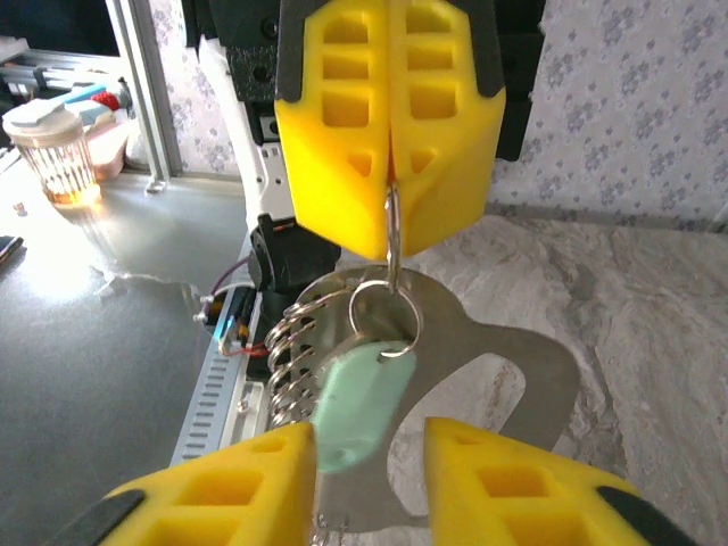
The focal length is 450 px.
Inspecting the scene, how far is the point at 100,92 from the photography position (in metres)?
0.89

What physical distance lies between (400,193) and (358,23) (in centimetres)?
5.0

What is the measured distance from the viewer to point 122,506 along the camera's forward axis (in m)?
0.06

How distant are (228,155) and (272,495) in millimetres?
750

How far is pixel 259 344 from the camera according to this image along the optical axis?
19.41 inches

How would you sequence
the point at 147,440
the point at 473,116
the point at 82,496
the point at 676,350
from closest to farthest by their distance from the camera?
the point at 473,116 → the point at 82,496 → the point at 147,440 → the point at 676,350

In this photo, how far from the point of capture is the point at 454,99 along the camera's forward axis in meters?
0.10

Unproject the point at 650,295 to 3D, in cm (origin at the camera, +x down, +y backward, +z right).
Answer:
(3.1, -63.6, 41.1)

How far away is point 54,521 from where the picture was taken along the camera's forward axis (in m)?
0.36

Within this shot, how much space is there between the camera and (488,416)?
0.47 meters

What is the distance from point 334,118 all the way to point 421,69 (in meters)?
0.02

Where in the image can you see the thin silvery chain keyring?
[294,342]

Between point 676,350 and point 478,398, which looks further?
point 676,350

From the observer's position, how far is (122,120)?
83.6cm

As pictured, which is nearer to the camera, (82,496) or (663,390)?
(82,496)

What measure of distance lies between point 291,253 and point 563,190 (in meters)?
0.57

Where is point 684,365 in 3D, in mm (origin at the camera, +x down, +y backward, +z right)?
(114, -543, 394)

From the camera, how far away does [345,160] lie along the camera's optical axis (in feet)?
0.30
